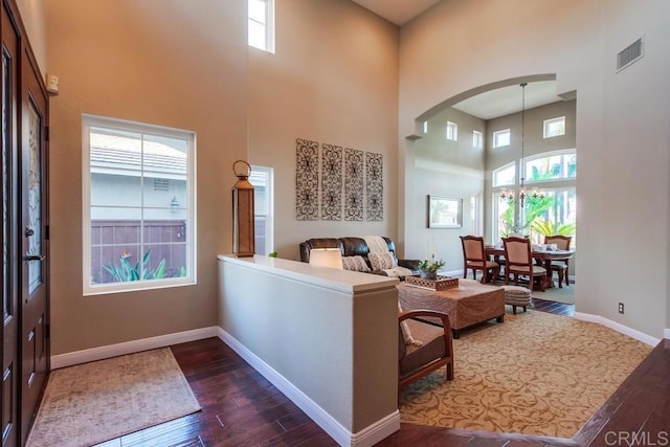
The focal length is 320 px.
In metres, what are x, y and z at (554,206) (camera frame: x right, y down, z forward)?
(5.60, -0.43, 8.12)

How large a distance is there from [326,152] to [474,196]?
5471 mm

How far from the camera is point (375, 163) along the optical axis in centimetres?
633

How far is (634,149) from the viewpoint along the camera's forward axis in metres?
3.67

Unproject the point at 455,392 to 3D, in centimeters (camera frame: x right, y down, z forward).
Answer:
(94, 131, 247)

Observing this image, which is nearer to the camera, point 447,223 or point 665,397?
point 665,397

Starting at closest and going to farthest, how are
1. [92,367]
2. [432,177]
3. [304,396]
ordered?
1. [304,396]
2. [92,367]
3. [432,177]

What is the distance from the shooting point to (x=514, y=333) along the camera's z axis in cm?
379

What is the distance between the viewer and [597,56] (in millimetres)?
4125

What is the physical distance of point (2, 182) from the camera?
57.6 inches

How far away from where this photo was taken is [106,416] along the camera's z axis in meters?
2.14

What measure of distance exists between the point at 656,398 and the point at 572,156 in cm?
719

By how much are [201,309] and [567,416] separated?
3.40 metres

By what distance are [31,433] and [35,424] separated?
0.11 m

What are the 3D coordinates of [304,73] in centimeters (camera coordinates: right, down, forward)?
(-52, -252, 536)

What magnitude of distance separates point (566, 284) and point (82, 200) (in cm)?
844

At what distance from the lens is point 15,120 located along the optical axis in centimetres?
176

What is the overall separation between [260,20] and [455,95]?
3565 mm

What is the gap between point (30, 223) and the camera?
2199 millimetres

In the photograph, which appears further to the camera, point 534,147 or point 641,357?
point 534,147

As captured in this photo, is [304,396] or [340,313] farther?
[304,396]

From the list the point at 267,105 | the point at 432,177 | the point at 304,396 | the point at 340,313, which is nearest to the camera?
the point at 340,313

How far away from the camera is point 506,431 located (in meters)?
1.98
